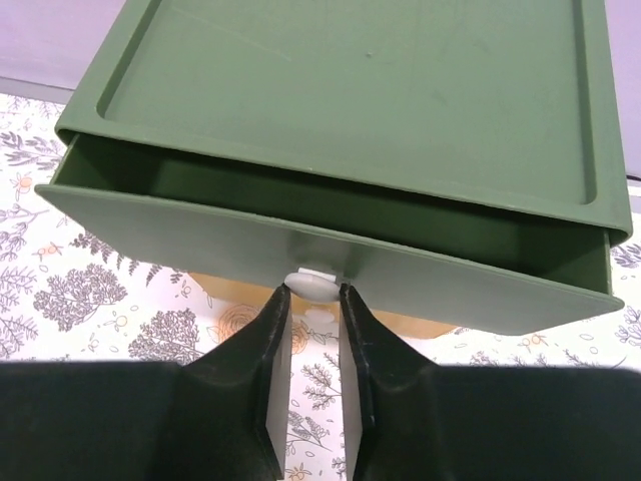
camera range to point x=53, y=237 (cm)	34.8
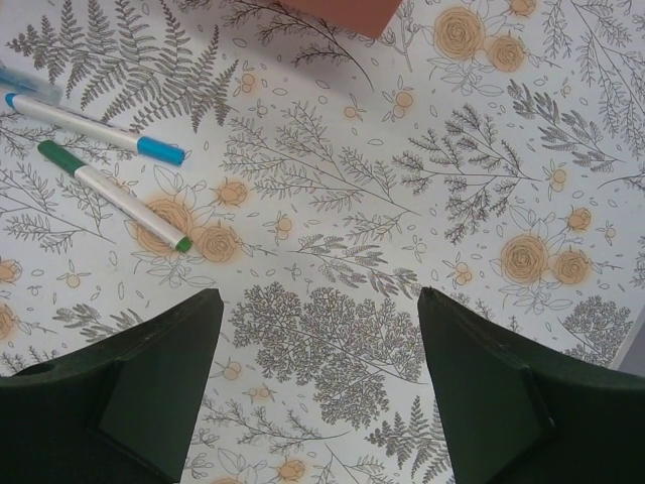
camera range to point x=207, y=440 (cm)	30.4
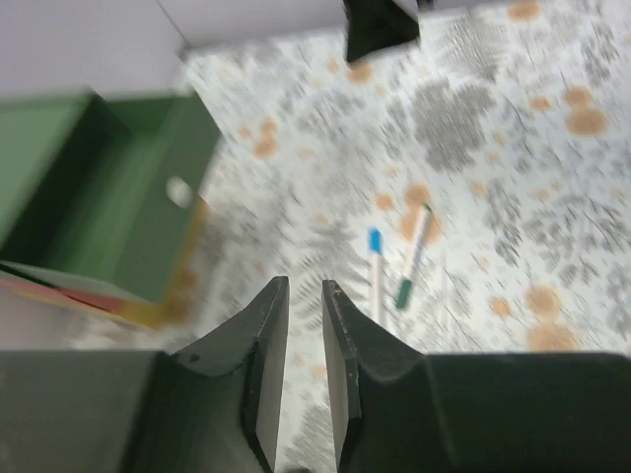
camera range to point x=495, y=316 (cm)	37.2
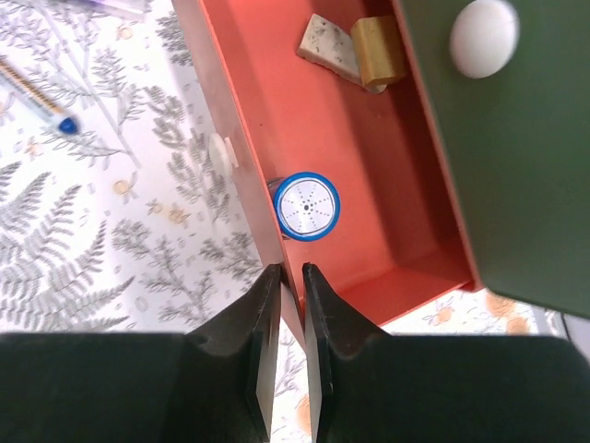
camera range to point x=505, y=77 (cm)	10.9
